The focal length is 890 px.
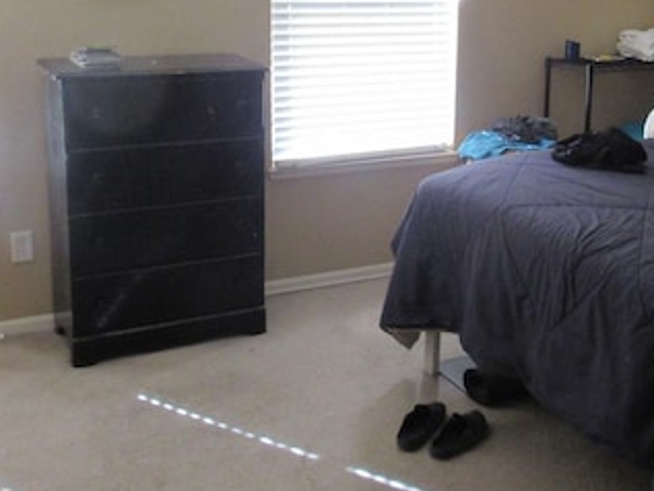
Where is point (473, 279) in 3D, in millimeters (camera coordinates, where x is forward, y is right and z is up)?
(2602, 431, -100)

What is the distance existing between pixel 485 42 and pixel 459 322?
179 centimetres

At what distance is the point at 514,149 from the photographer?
148 inches

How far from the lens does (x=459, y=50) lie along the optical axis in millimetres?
4007

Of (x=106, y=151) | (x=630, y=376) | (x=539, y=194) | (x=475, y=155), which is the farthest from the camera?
(x=475, y=155)

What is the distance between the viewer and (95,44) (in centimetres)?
344

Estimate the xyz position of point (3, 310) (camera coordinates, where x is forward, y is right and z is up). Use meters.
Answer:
(3.60, -1.21, -0.23)

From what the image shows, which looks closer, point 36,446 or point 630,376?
point 630,376

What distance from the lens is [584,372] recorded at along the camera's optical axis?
7.10ft

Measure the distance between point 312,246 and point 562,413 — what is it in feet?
6.35

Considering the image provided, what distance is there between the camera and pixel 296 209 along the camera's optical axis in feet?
12.9

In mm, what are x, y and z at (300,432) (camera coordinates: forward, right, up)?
(2840, -74, -567)

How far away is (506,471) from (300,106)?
188 cm

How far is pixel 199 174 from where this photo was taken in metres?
3.31

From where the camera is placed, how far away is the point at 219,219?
11.1ft

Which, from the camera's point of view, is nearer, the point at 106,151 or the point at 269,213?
the point at 106,151

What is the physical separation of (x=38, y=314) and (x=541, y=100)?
7.99 ft

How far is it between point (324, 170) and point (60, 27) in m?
1.21

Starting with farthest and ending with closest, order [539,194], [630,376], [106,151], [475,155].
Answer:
1. [475,155]
2. [106,151]
3. [539,194]
4. [630,376]

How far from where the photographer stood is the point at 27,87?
3.39 metres

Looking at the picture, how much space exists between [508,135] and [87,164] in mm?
1781

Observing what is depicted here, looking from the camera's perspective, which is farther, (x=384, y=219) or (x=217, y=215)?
(x=384, y=219)

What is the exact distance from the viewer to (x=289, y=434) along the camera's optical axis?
2.83m
